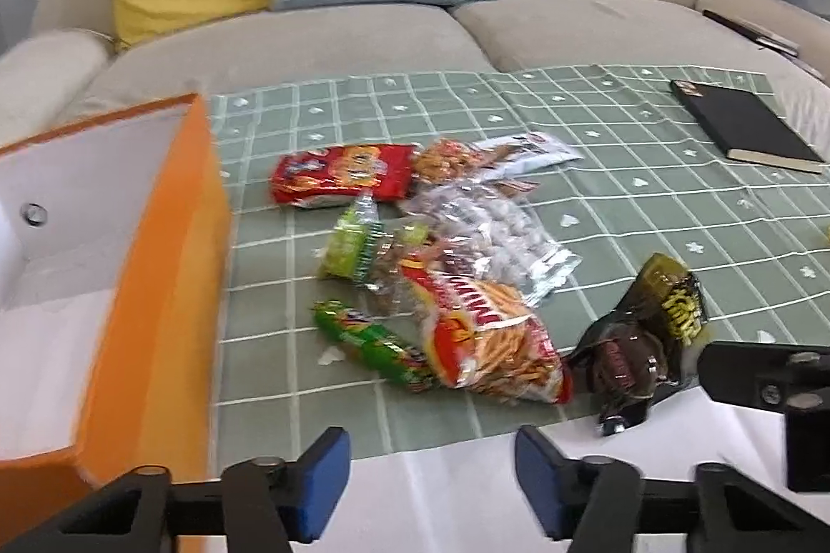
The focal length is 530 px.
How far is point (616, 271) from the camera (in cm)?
36.5
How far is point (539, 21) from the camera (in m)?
0.819
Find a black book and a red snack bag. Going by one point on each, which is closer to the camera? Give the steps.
Black book: pixel (740, 122), depth ≈ 54.4 cm
Red snack bag: pixel (319, 177), depth ≈ 41.4 cm
Depths: 41.4 < 54.4
Closer: red snack bag
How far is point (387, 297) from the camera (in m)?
0.335
